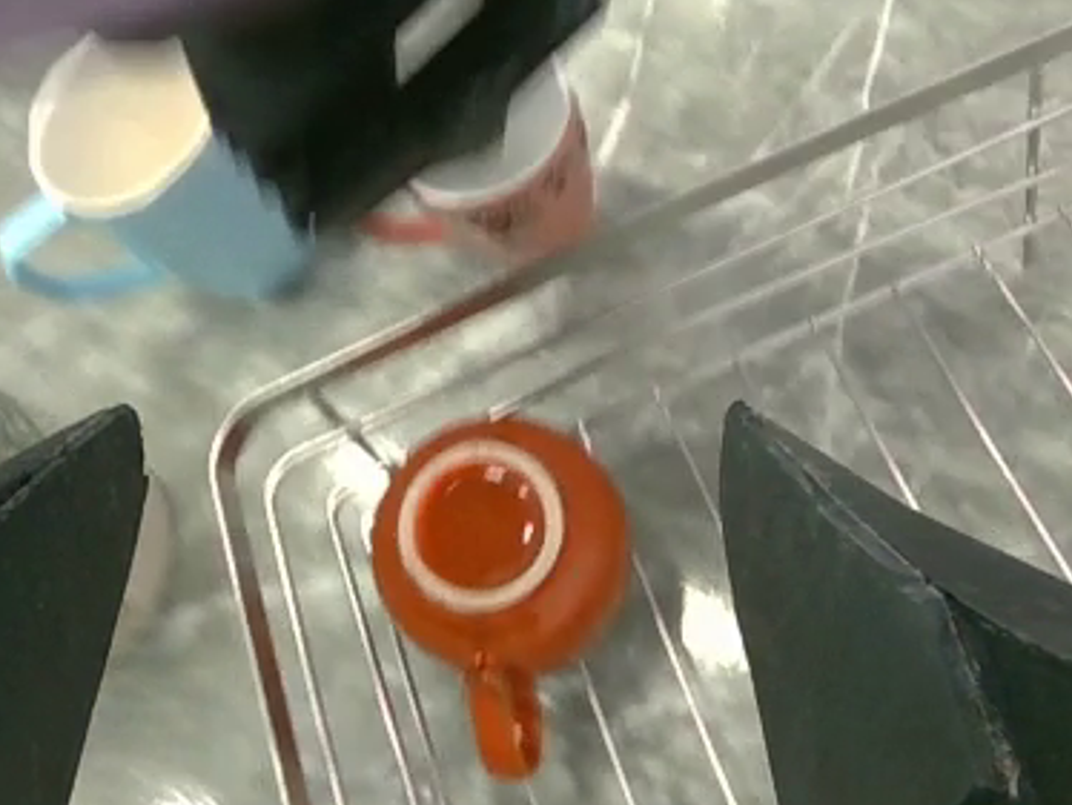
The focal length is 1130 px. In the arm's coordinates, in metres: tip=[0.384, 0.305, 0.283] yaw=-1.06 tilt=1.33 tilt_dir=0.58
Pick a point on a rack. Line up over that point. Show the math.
Rack: pixel (1036, 287)
Going straight down, the gripper lands at: (696, 681)
Gap right in the image ≈ 0.131 m
Gap up in the image ≈ 0.127 m
Image right, in the arm's axes = (cos(yaw), sin(yaw)) = (cos(-1.06), sin(-1.06)) = (0.489, -0.872)
Image up, in the arm's axes = (-sin(yaw), cos(yaw)) = (0.872, 0.489)
Move = gap right * image right + gap up * image up = 0.131 * (0.489, -0.872) + 0.127 * (0.872, 0.489) = (0.175, -0.052) m
Goal = tip + move = (0.384, 0.305) + (0.175, -0.052) = (0.559, 0.253) m
Length of the move = sqrt(0.175^2 + (-0.052)^2) = 0.183 m
Lined up before the move (within 0.02 m)? 0.183 >= 0.02, so no
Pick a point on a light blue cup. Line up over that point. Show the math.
Light blue cup: pixel (133, 167)
Going straight down, the gripper lands at: (696, 681)
Gap right in the image ≈ -0.187 m
Gap up in the image ≈ 0.184 m
Image right, in the arm's axes = (cos(yaw), sin(yaw)) = (cos(-1.06), sin(-1.06)) = (0.489, -0.872)
Image up, in the arm's axes = (-sin(yaw), cos(yaw)) = (0.872, 0.489)
Move = gap right * image right + gap up * image up = -0.187 * (0.489, -0.872) + 0.184 * (0.872, 0.489) = (0.069, 0.253) m
Goal = tip + move = (0.384, 0.305) + (0.069, 0.253) = (0.453, 0.558) m
Length of the move = sqrt(0.069^2 + 0.253^2) = 0.262 m
Lined up before the move (within 0.02 m)? 0.262 >= 0.02, so no
